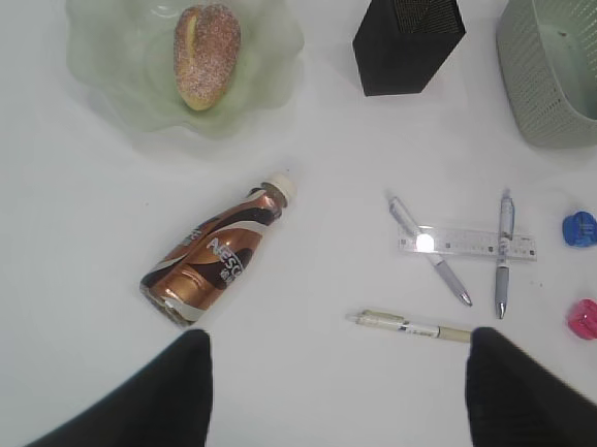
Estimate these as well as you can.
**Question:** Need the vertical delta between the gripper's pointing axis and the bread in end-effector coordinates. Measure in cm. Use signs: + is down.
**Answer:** -7

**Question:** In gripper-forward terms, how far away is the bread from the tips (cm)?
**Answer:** 41

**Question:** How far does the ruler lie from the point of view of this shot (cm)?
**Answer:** 54

